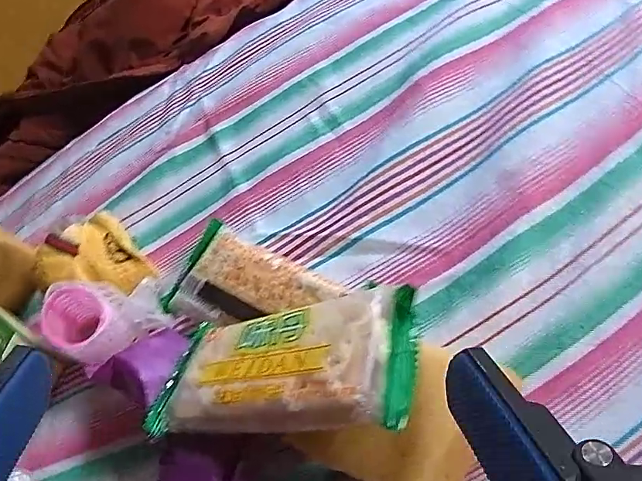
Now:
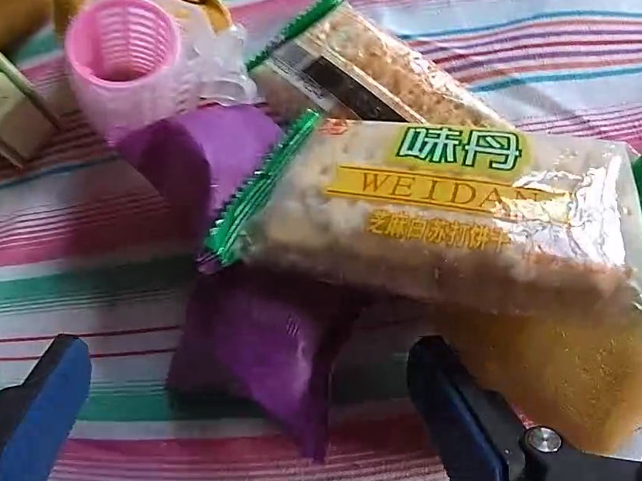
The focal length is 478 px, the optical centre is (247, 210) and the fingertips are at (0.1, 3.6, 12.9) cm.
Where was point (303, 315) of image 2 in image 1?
[210, 458]
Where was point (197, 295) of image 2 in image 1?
[162, 458]
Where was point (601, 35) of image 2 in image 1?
[427, 160]
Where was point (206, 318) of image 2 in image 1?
[170, 471]
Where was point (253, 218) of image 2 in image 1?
[168, 407]
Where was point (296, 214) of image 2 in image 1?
[187, 399]
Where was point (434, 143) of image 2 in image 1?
[258, 333]
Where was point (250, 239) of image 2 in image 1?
[169, 419]
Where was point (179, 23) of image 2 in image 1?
[105, 293]
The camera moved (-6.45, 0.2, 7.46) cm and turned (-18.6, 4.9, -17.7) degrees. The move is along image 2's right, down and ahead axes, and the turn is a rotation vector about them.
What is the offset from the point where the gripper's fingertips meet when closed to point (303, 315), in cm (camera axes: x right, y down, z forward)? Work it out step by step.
Same point in image 1: (210, 458)
Lens distortion: too large to triangulate
Depth by eye ≈ 11.7 cm
Right of the camera = (x - centre x) × depth / focal length = (303 - 247) × 11.7 / 478 = 1.4 cm
Down from the camera = (y - centre y) × depth / focal length = (315 - 210) × 11.7 / 478 = 2.6 cm
From the fingertips = (right, down, depth) - fingertips = (1.4, 2.6, 11.7) - (0.1, 3.6, 12.9) = (1.3, -1.0, -1.2) cm
If I closed now, would that point be between the fingertips? maybe
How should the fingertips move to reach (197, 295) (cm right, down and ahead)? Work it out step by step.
Same point in image 1: (162, 458)
Lens distortion: too large to triangulate
Depth by eye ≈ 13.8 cm
Right of the camera = (x - centre x) × depth / focal length = (197 - 247) × 13.8 / 478 = -1.4 cm
Down from the camera = (y - centre y) × depth / focal length = (295 - 210) × 13.8 / 478 = 2.5 cm
From the fingertips = (right, down, depth) - fingertips = (-1.4, 2.5, 13.8) - (0.1, 3.6, 12.9) = (-1.5, -1.1, 0.9) cm
If I closed now, would that point be between the fingertips? maybe
